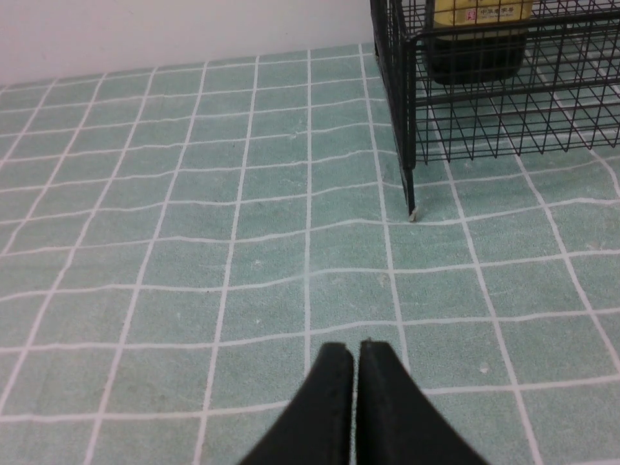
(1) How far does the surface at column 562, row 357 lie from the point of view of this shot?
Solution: 27.1 cm.
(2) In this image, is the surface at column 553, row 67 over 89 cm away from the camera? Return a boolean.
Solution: False
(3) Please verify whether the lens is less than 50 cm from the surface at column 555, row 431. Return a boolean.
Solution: True
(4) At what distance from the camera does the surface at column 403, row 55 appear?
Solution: 28.9 cm.
